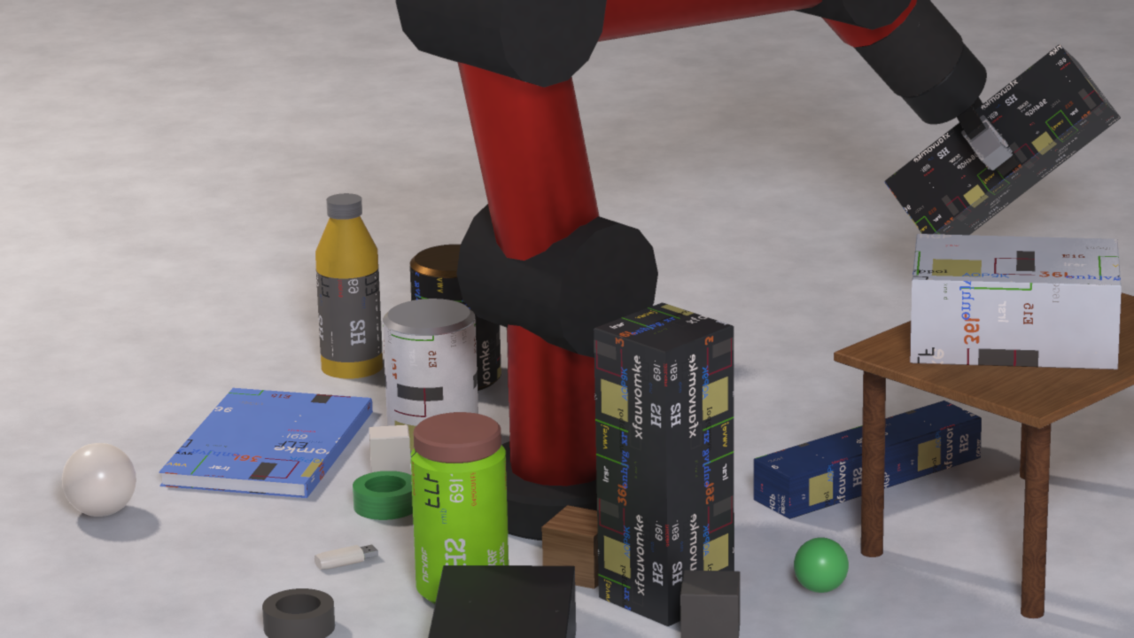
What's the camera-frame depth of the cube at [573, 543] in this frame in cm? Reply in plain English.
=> Close to 231 centimetres.
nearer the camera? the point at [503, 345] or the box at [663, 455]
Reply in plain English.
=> The box at [663, 455].
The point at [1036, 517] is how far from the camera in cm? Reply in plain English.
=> It's roughly 222 centimetres from the lens.
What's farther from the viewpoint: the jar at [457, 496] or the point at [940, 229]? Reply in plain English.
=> The point at [940, 229] is further.
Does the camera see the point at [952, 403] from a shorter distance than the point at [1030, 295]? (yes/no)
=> No.
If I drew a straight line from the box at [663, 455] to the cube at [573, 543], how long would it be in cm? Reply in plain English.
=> approx 14 centimetres
